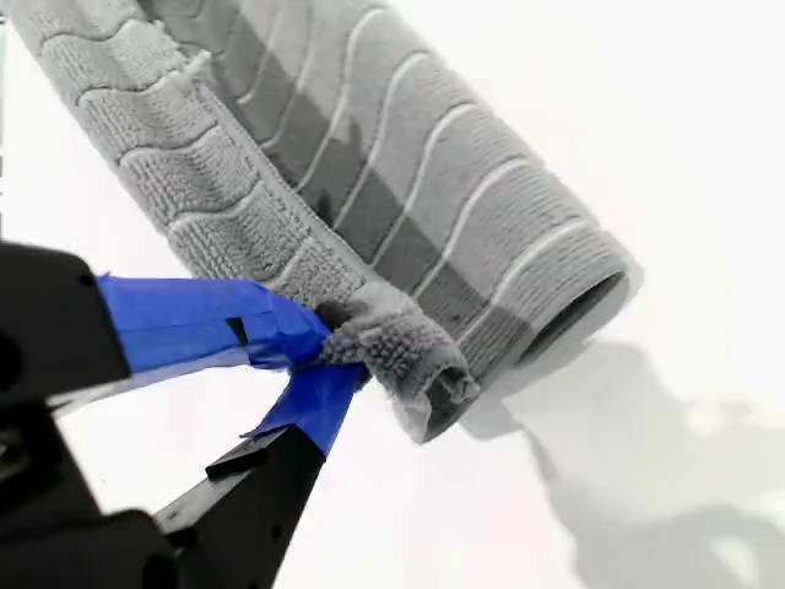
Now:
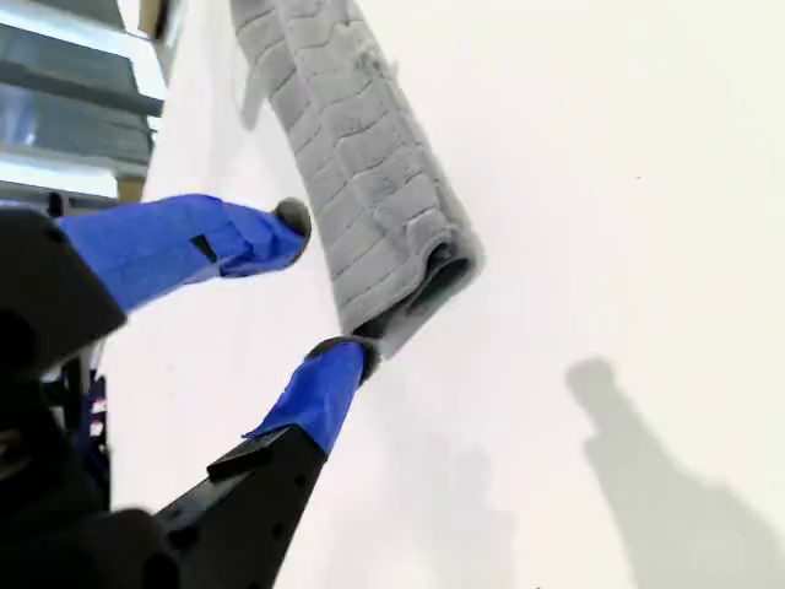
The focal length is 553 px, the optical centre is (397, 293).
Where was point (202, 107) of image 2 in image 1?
[9, 118]
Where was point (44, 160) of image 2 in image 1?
out of view
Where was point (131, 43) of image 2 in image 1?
out of view
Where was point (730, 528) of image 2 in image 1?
out of view
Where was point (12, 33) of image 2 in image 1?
out of view
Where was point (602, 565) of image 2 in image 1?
out of view
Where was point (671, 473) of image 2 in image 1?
out of view
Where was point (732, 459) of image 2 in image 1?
out of view
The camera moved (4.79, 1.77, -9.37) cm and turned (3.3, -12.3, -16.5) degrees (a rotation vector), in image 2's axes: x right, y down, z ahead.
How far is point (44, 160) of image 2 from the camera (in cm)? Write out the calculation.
Match in image 1: out of view, so can't triangulate
Estimated depth: about 259.5 cm
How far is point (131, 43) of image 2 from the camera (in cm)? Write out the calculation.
Match in image 1: out of view, so can't triangulate
Estimated depth: about 312.3 cm
